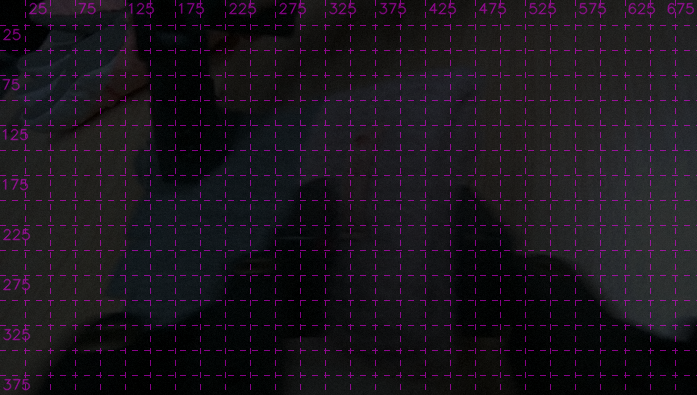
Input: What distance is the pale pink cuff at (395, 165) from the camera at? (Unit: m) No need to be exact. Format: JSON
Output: {"value_m": 0.09}
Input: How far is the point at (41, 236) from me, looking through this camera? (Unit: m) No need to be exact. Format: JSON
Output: {"value_m": 0.22}
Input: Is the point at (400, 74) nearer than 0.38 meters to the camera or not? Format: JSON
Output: {"value": true}
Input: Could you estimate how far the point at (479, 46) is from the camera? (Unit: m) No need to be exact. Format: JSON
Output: {"value_m": 0.15}
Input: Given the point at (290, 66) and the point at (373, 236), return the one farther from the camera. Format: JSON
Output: {"value": "point at (290, 66)"}
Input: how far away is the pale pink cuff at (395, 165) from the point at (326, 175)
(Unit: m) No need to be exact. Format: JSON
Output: {"value_m": 0.02}
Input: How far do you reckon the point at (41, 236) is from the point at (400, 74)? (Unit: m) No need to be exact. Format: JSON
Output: {"value_m": 0.24}
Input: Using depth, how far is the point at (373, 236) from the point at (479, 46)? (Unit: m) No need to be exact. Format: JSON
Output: {"value_m": 0.10}
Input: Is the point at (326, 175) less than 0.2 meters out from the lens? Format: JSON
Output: {"value": true}
